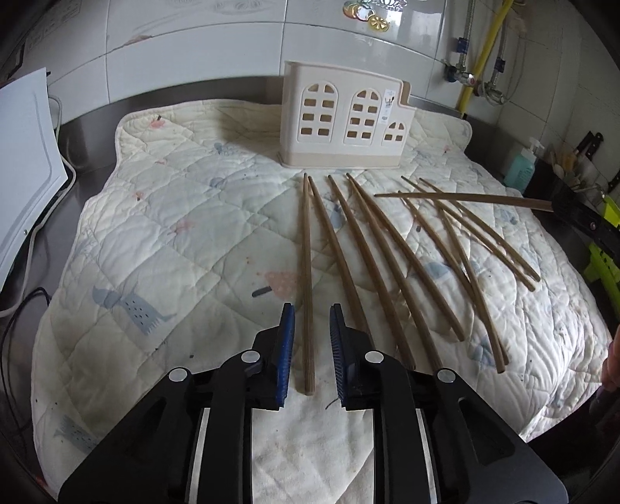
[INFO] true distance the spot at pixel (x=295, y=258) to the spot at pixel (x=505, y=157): 72.7 cm
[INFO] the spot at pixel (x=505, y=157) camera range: 49.9 cm
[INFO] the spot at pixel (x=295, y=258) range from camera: 19.3 cm
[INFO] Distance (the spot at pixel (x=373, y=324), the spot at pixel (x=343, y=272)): 4.7 cm
